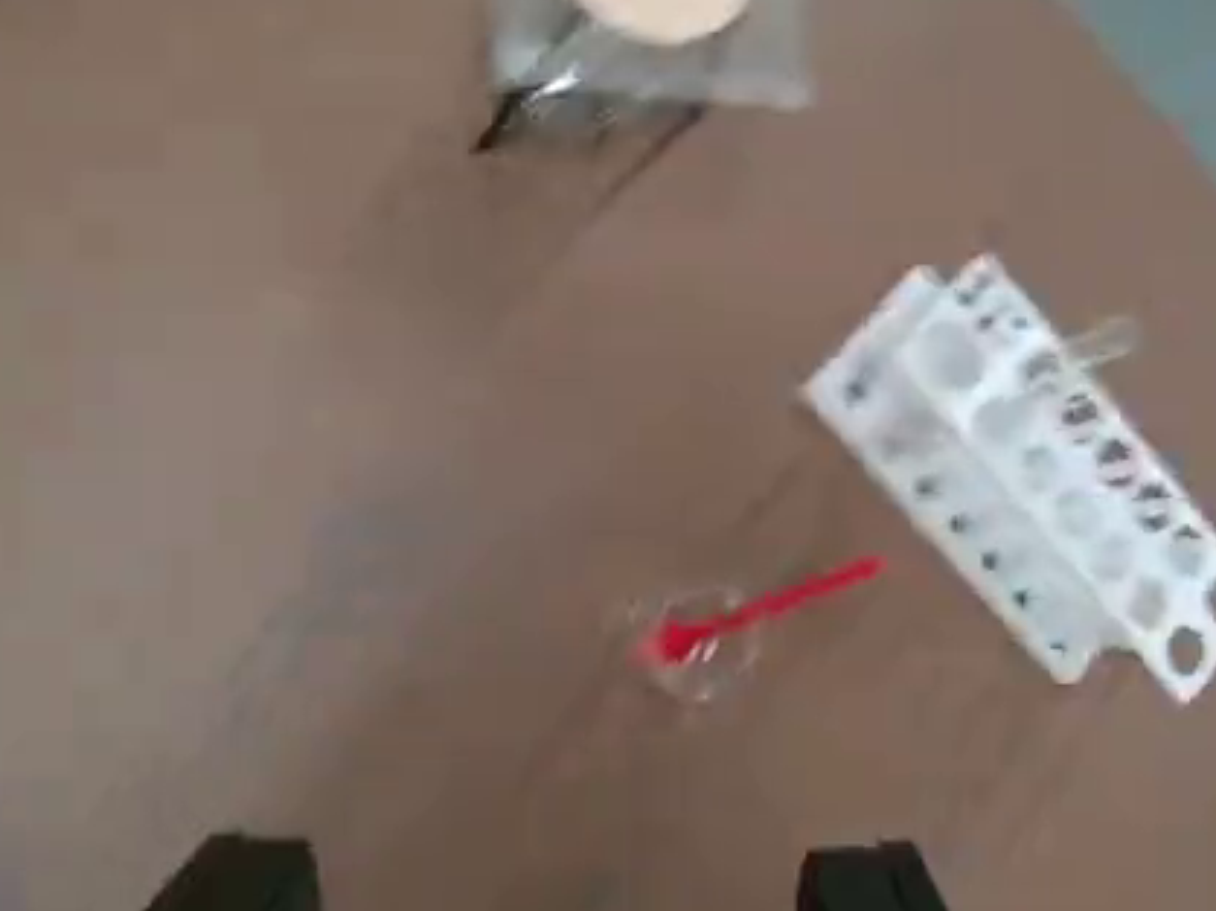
Input: From the image, estimate how long the white rack at (958,397) really is. In m, please. Number only.
Output: 0.242
